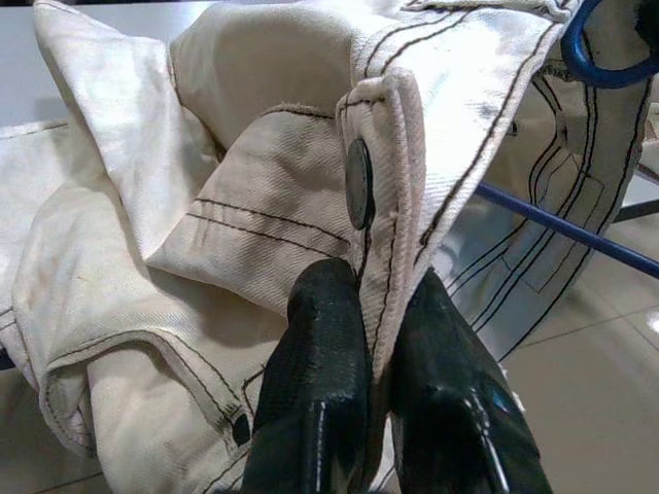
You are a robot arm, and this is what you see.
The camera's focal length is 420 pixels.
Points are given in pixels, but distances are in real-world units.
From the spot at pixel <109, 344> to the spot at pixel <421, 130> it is 5.0 in.
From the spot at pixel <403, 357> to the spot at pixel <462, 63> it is 3.0 in.
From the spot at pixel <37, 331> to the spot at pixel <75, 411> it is 1.5 in.
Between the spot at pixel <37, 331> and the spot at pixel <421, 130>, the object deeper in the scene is the spot at pixel <37, 331>.
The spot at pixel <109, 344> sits 5.5 in from the camera.
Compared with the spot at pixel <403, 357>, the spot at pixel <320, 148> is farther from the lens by 2.0 in.
